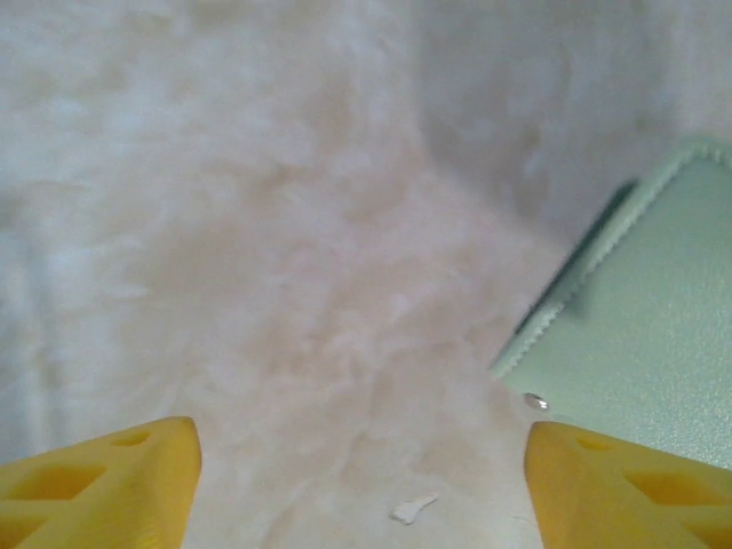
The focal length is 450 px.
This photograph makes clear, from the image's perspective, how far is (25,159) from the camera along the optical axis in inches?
9.48

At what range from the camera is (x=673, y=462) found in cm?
7.2

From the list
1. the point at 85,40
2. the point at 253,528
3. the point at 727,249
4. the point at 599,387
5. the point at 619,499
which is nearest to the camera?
the point at 619,499

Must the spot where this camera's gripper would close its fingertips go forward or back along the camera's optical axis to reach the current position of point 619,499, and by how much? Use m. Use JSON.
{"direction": "back", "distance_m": 0.031}

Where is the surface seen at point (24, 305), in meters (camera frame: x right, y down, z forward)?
(-0.155, 0.013, 0.206)

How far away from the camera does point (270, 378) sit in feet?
0.588

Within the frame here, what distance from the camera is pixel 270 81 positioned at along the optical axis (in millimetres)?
239

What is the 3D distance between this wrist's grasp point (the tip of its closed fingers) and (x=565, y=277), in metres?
0.067

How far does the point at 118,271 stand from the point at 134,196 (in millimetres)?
41

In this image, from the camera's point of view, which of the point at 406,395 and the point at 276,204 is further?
the point at 276,204

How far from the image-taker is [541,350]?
0.123 m

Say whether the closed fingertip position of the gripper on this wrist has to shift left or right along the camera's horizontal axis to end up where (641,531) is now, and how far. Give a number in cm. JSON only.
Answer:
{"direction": "right", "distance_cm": 3.6}

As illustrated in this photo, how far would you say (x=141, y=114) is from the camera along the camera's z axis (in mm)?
242

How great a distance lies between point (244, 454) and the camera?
0.556 feet

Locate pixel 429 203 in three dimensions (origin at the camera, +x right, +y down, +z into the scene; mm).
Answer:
(32, -33, 200)

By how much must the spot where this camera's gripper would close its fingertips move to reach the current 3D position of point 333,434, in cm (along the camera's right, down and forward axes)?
(-1.0, 2.4, 7.5)

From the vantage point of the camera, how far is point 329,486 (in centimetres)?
16.2

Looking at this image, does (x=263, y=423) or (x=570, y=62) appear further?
(x=570, y=62)

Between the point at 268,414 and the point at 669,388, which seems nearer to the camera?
the point at 669,388

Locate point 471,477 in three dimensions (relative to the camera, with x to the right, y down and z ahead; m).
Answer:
(0.040, 0.070, 0.157)

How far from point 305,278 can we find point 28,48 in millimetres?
245

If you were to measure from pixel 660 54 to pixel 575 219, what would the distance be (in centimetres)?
10.3

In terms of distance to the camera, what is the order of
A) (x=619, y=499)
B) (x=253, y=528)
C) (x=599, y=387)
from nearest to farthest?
(x=619, y=499)
(x=599, y=387)
(x=253, y=528)

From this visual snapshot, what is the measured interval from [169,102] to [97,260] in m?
0.095

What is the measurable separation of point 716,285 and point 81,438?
216 millimetres

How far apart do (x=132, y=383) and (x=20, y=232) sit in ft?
0.352

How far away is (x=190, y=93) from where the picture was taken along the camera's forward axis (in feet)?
0.800
